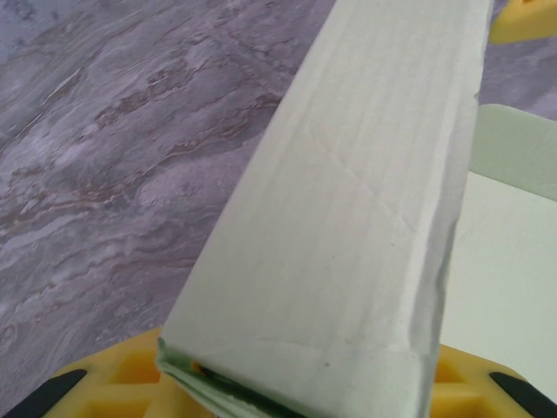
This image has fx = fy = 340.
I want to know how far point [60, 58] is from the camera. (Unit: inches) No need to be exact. approximately 16in
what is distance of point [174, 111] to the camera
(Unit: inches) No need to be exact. approximately 14in
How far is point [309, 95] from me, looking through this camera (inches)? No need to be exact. approximately 3in
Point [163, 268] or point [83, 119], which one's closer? point [163, 268]
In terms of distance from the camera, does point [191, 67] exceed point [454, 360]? yes
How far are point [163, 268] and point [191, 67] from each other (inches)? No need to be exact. approximately 9in
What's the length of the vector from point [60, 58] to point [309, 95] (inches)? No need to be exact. approximately 18in
